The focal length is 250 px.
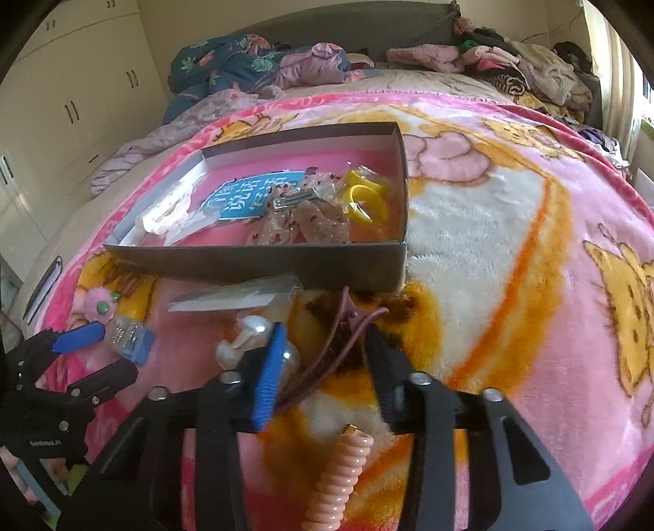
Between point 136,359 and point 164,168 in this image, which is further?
point 164,168

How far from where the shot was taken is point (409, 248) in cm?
17.5

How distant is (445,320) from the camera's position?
0.429ft

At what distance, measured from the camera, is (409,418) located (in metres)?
0.064

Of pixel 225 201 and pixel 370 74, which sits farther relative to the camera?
pixel 370 74

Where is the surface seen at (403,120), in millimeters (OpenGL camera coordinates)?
(138, 262, -373)

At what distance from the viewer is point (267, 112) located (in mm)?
533

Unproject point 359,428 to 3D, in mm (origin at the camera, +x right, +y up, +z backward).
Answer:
(17, -81, -107)

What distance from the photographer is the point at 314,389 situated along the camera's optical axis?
117 mm

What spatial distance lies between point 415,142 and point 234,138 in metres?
0.369

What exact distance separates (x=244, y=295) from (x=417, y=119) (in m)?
0.425

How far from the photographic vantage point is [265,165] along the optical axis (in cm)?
31.0

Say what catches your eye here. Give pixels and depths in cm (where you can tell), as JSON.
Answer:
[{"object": "pearl clip", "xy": [249, 335], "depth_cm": 11.6}, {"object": "clear sleeve", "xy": [237, 296]}, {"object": "shallow dark box", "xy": [262, 266], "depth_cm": 14.8}, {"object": "peach spiral hair tie", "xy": [339, 478]}]

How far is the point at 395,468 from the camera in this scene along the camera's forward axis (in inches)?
3.50

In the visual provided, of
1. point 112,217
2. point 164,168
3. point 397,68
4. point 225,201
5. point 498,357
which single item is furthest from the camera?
point 397,68

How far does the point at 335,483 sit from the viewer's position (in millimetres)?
82

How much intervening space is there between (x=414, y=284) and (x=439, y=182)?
133 millimetres

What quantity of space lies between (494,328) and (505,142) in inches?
13.24
